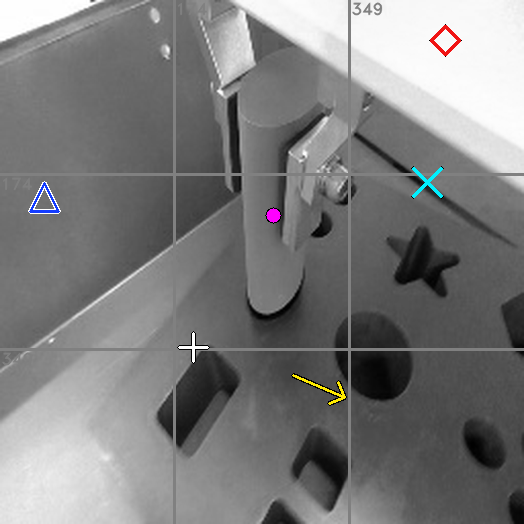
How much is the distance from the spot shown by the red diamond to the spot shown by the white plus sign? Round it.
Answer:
6in
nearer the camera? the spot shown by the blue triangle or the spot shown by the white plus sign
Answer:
the spot shown by the white plus sign
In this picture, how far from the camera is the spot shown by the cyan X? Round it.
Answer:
12in
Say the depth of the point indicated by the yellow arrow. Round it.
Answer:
7in
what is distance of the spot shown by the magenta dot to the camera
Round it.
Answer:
5in
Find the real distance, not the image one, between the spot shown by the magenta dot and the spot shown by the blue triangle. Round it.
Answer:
7in
